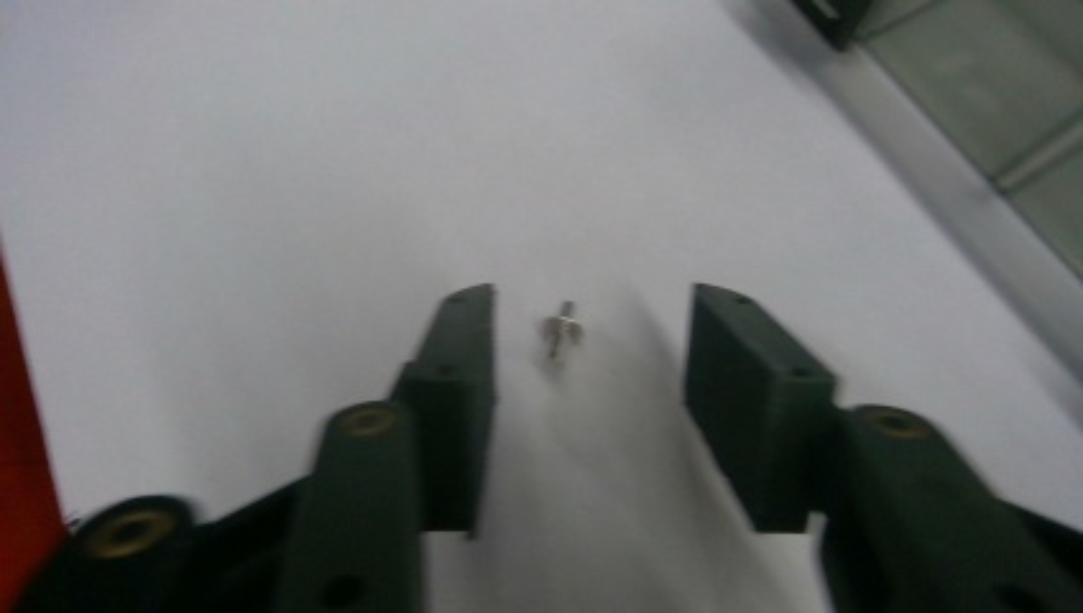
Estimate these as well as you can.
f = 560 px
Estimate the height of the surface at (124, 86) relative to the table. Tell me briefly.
Measured up from the table, the surface at (124, 86) is at 0 millimetres.

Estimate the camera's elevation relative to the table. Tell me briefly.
The lens's height over the table is 123 millimetres.

